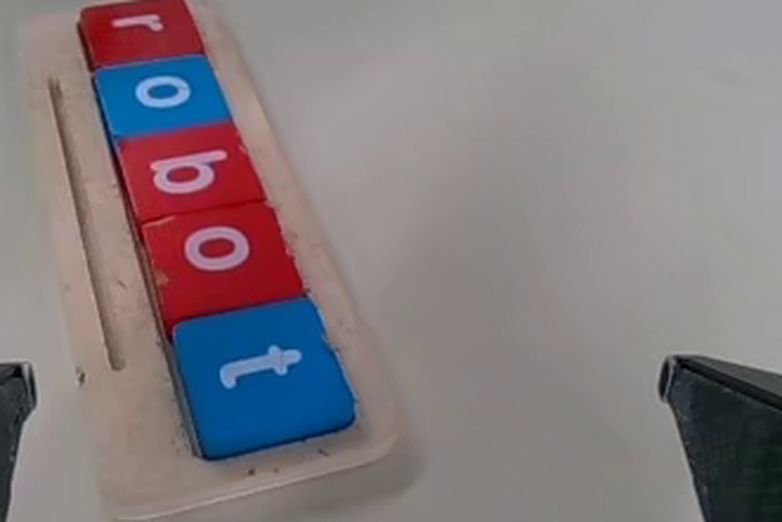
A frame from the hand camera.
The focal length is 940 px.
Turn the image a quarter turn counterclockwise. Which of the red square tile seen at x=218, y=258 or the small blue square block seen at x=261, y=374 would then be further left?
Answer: The red square tile.
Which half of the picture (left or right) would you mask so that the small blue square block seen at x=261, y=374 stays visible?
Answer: Right.
